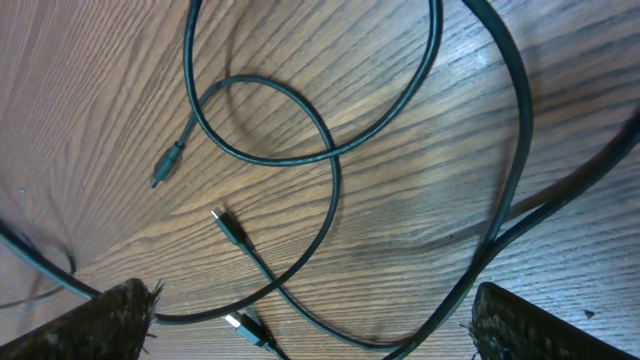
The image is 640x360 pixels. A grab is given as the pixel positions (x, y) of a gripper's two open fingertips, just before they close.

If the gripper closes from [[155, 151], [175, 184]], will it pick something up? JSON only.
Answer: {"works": true}

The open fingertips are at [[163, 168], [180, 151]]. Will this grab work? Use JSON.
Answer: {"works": false, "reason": "too_narrow"}

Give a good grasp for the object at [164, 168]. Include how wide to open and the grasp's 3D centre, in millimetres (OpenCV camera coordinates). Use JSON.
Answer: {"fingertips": [[157, 144], [183, 179]], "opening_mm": 35, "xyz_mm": [-115, -13, 253]}

